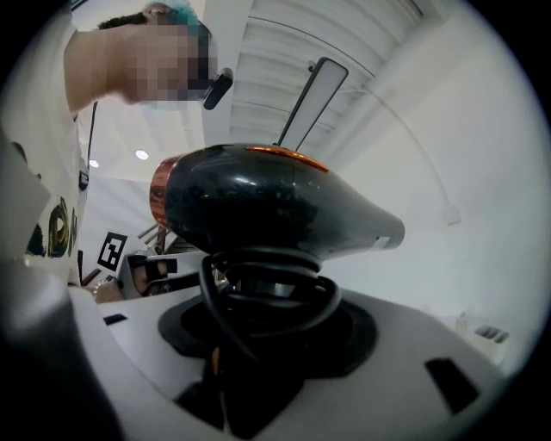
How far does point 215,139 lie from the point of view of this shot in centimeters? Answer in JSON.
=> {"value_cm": 106.2}
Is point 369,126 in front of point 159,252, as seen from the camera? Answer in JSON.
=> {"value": true}
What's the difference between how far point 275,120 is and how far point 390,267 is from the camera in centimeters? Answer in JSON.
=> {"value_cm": 40.9}
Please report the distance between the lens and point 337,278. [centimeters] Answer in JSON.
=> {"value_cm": 125.6}
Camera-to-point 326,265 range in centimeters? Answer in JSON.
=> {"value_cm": 143.2}
